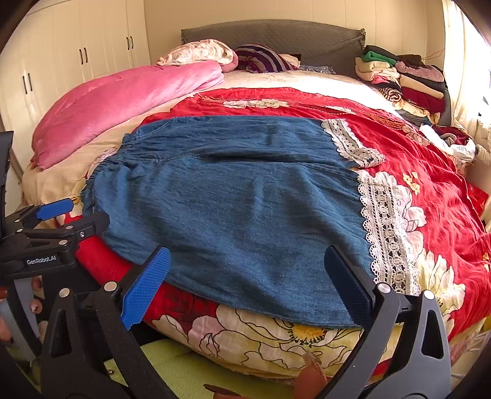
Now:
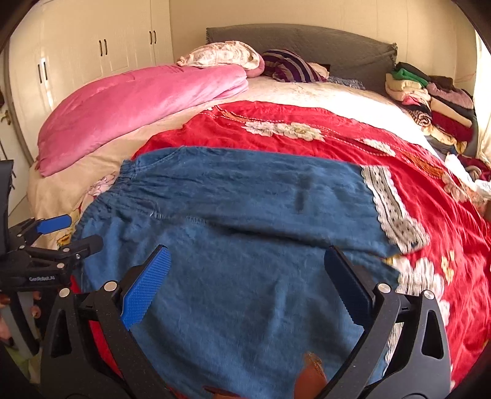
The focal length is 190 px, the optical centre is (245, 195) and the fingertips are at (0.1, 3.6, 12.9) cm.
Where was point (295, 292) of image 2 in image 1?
[269, 185]
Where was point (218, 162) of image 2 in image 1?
[203, 124]
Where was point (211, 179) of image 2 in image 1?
[199, 135]
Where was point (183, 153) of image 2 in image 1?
[175, 122]
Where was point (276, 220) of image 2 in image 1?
[250, 147]
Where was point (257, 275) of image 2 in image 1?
[239, 177]
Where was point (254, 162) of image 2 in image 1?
[231, 122]
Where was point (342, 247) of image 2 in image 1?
[303, 160]
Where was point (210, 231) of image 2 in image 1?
[201, 161]
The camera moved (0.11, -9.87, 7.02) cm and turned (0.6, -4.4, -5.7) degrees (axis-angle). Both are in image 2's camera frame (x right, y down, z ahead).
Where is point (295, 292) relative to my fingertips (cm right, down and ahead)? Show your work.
Match in image 1: (269, 185)
Lens distortion: too large to triangulate
Depth ≈ 16.0 cm
Right of the camera ≈ 4.8 cm
Down from the camera ≈ 9.2 cm
From the fingertips = (right, down, depth) - fingertips = (4.8, 9.2, 16.0) - (0.1, 3.6, 12.9) = (4.7, 5.6, 3.1) cm
Between the fingers? no
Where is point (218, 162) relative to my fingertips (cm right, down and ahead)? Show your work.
Match in image 1: (203, 124)
Lens distortion: too large to triangulate
Depth ≈ 31.4 cm
Right of the camera = (x - centre x) × depth / focal length = (218 - 245) × 31.4 / 190 = -4.5 cm
Down from the camera = (y - centre y) × depth / focal length = (162 - 195) × 31.4 / 190 = -5.5 cm
From the fingertips = (right, down, depth) - fingertips = (-4.5, -5.5, 31.4) - (0.1, 3.6, 12.9) = (-4.6, -9.1, 18.5) cm
Between the fingers? no
